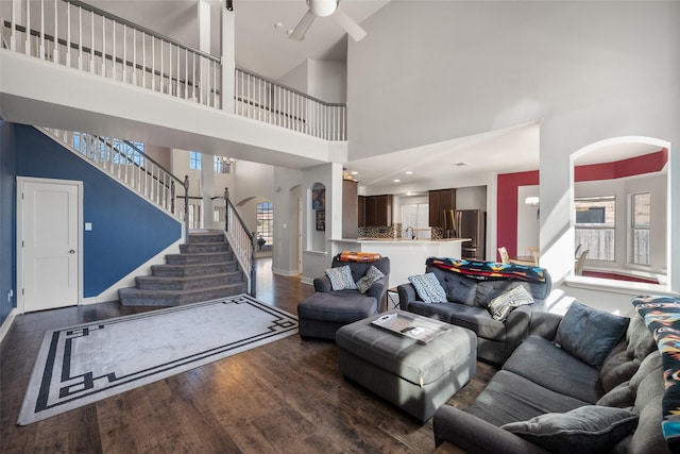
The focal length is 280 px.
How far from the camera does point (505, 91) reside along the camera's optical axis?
152 inches

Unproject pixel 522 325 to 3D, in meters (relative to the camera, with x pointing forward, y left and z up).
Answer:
(2.64, -1.71, -0.93)

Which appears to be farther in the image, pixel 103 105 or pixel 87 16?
pixel 87 16

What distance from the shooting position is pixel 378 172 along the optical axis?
7.25 metres

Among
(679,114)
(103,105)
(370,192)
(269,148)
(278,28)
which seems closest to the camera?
(679,114)

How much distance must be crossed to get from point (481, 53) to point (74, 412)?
5.95 m

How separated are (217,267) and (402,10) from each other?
5.98m

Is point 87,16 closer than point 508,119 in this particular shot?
No

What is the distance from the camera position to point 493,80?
13.0 feet

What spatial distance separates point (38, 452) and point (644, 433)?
3.09 meters

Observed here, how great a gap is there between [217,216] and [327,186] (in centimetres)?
461

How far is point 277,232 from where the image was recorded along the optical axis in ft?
26.4

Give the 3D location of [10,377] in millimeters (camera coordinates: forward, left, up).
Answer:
(2555, 2986, -1365)

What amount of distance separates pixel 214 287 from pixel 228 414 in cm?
348

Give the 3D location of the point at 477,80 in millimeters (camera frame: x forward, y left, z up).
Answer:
(4129, -2013, 2145)

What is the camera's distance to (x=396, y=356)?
210 centimetres

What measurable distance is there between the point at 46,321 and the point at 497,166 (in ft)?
28.0

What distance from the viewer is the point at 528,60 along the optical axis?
3.65 metres

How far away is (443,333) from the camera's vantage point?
2.39 metres

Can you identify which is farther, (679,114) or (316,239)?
(316,239)

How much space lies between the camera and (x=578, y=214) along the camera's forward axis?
602cm

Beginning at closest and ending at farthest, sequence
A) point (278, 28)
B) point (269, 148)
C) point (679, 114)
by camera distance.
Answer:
point (679, 114) < point (269, 148) < point (278, 28)

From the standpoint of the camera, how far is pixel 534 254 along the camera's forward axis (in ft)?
18.2
